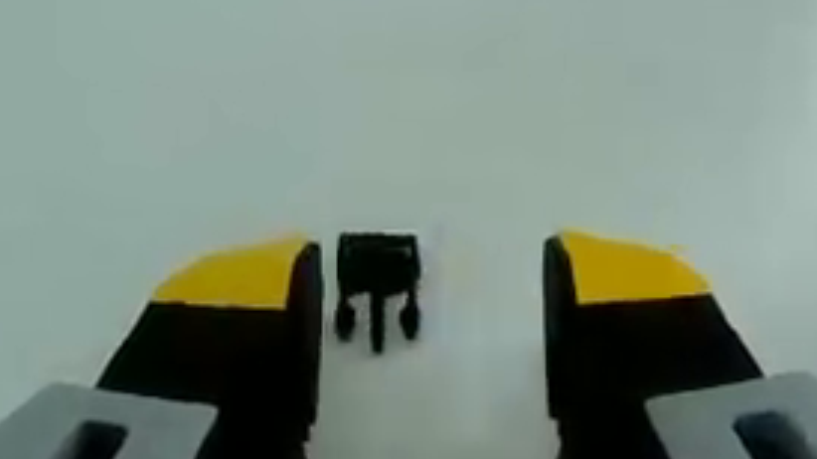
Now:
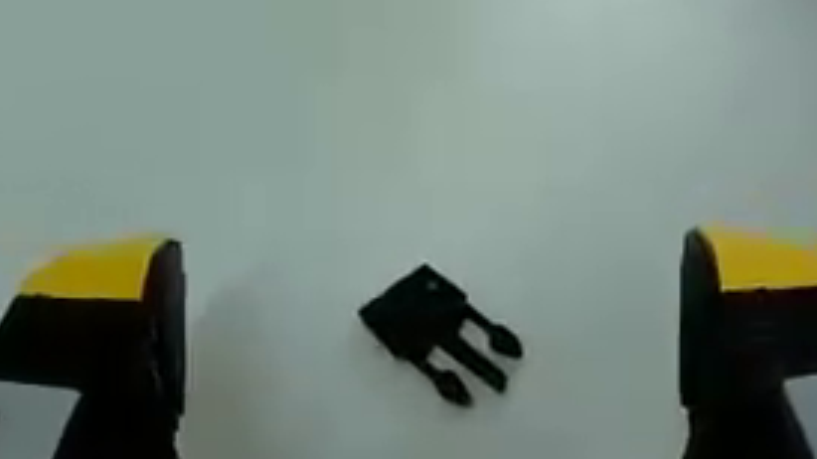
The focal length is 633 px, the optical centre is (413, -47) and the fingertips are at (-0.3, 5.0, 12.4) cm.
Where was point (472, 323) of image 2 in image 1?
[405, 295]
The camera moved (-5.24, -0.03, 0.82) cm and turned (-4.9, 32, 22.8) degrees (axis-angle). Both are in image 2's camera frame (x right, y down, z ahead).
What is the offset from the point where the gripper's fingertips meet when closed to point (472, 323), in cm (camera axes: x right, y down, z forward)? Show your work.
In image 1: (405, 295)
Lens distortion: large, but it mostly cancels out here
Without the rotation = (405, 295) rotated by (4.9, -32, -22.8) degrees = (174, 310)
Shift in x = 174 - 472 = -298 px
Pixels from centre = 174 - 413 = -239 px
Depth = (focal length * move right - pixels from centre * move ahead) / shift = (633 * (-5.24) - (-239) * 0.82) / (-298) = (-3316.92 - (-195.98)) / (-298) = -3120.94 / (-298) = 10.5 cm
Right of the camera: about 1.1 cm
Down from the camera: about 7.0 cm
From the fingertips = (right, down, depth) - fingertips = (1.1, 7.0, 10.5) - (-0.3, 5.0, 12.4) = (1.4, 2.0, -1.9) cm
Between the fingers? no
